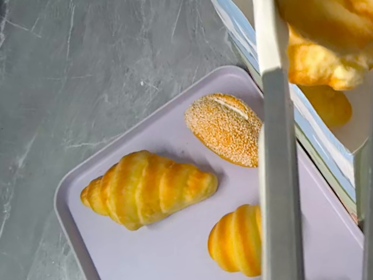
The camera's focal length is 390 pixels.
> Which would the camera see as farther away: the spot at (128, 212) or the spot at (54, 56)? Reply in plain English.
The spot at (54, 56) is more distant.
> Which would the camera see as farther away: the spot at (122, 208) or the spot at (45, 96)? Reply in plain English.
The spot at (45, 96) is more distant.
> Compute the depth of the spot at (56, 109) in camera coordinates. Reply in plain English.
It's about 604 mm away.
